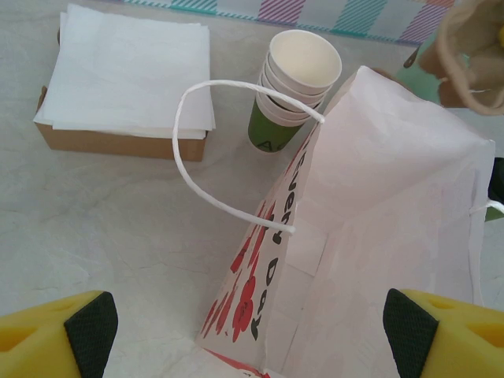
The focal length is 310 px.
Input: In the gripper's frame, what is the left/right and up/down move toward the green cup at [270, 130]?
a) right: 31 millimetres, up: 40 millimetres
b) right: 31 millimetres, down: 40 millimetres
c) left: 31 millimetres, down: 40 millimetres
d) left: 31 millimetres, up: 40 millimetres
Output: b
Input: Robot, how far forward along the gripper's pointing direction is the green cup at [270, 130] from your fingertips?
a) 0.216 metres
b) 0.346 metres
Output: b
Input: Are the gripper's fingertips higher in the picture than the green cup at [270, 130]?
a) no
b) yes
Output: a
